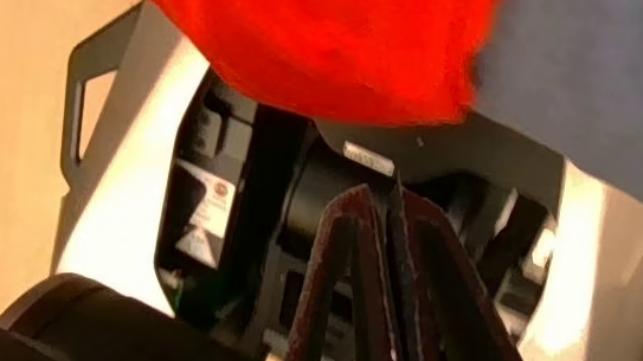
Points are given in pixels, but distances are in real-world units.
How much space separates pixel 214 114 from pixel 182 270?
161 mm

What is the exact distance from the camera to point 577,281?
22.38 inches

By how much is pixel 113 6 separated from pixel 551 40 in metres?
0.899

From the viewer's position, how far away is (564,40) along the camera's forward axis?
0.183 m

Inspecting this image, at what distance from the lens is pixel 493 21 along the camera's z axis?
0.630ft

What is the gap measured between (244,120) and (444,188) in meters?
0.183

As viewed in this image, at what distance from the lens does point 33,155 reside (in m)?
1.163

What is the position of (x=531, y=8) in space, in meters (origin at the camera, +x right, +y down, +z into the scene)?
(0.050, -0.041, 0.183)

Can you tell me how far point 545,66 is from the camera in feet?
0.632

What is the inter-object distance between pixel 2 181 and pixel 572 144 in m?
1.156

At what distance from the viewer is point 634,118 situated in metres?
0.185

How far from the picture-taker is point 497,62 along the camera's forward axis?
0.661 ft

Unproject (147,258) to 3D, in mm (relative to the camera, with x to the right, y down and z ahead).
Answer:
(-164, 74, 718)

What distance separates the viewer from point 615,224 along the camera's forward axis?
1.775ft

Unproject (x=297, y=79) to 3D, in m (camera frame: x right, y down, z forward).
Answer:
(-0.008, -0.034, 0.259)

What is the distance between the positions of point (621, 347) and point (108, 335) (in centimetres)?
39.4

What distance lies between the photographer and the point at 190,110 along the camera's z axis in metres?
0.648
